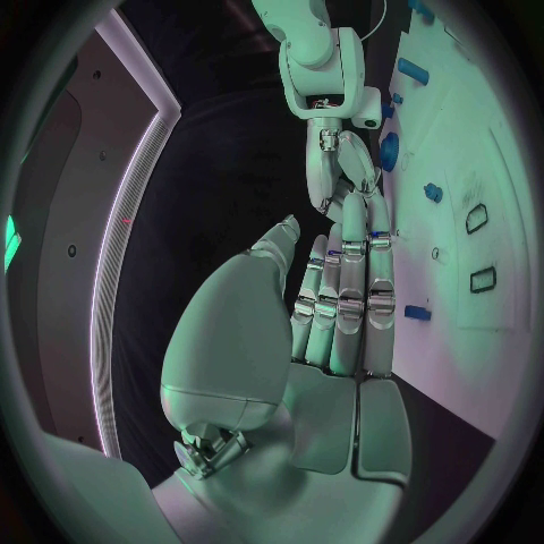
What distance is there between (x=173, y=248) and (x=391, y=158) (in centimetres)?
95.3

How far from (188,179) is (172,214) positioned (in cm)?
21.0

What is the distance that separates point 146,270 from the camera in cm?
79.0

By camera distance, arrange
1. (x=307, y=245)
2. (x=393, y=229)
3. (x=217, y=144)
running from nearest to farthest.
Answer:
(x=393, y=229)
(x=307, y=245)
(x=217, y=144)

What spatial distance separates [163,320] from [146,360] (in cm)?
27.2

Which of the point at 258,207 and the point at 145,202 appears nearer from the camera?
the point at 258,207

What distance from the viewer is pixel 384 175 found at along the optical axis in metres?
0.23

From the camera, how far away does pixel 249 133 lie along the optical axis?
79.9 cm

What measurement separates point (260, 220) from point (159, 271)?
0.64 m

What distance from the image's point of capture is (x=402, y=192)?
0.565ft

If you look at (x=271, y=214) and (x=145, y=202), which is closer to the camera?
(x=271, y=214)

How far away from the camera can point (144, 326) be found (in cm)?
72.5

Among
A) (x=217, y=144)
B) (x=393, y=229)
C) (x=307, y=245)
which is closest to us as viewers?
(x=393, y=229)

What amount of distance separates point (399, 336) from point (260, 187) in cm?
71.2

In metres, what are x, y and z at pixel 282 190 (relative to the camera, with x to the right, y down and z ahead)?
(0.037, -0.300, 0.669)

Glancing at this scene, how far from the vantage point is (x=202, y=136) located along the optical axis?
91.9 centimetres

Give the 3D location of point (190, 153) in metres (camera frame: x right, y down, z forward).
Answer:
(-0.606, -0.698, 0.905)

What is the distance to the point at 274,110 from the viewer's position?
0.80 meters

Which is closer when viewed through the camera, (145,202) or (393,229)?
(393,229)

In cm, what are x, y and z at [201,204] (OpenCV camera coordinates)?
(-40.3, -30.4, 77.0)

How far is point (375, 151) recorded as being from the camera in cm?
26.7

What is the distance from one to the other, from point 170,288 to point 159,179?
2.588 ft

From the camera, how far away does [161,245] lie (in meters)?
0.79
